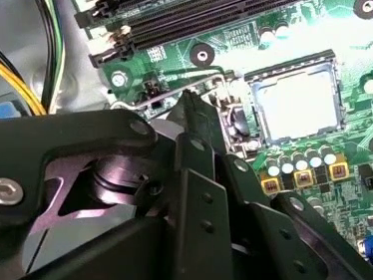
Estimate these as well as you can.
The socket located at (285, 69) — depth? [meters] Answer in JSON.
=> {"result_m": 0.190}
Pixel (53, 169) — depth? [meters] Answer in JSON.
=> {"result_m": 0.090}
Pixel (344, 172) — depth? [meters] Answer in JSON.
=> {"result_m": 0.215}
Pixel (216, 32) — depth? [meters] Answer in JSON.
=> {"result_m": 0.186}
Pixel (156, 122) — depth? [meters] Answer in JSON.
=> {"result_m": 0.140}
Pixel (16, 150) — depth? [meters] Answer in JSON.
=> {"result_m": 0.081}
